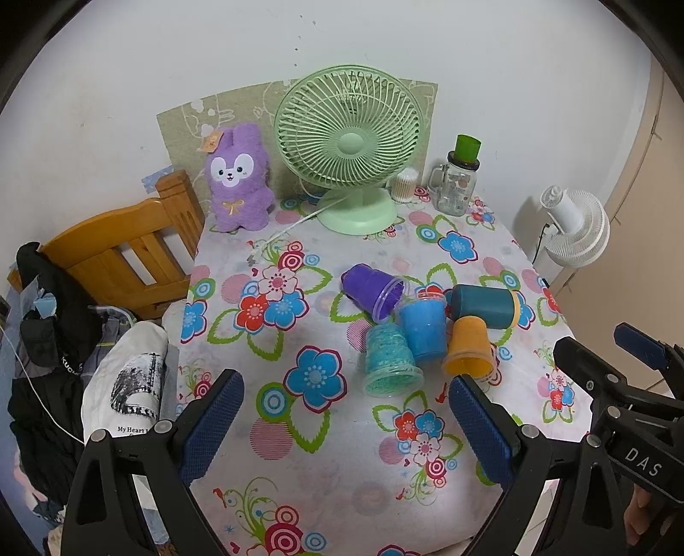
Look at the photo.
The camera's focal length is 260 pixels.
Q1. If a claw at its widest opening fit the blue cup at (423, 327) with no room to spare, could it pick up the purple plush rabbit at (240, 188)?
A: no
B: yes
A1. A

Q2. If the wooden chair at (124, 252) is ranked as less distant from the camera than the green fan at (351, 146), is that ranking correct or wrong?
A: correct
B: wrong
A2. B

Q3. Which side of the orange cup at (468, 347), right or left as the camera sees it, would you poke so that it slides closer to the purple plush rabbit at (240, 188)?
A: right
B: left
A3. A

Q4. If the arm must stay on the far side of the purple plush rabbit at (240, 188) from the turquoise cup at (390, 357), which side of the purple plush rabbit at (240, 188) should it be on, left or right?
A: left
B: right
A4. A

